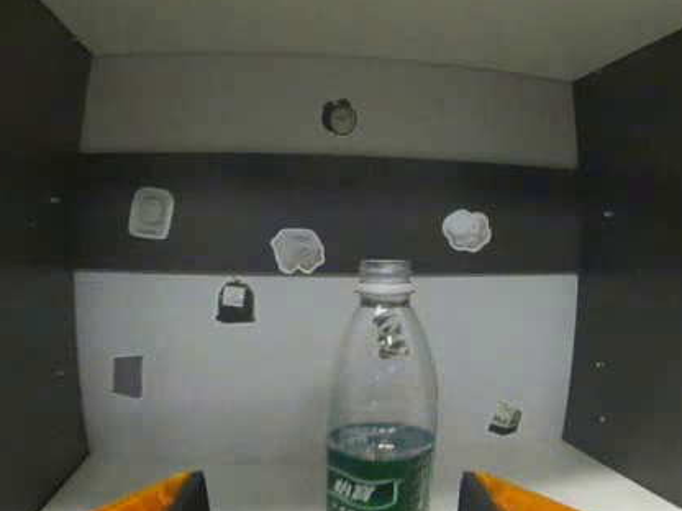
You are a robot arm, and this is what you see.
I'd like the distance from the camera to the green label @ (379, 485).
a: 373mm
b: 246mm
b
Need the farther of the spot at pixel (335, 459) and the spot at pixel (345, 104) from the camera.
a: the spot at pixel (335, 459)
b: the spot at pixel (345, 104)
b
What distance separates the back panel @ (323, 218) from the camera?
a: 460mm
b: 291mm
a
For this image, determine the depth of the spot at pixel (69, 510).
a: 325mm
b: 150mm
a
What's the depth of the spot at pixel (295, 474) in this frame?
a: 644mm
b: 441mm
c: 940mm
b
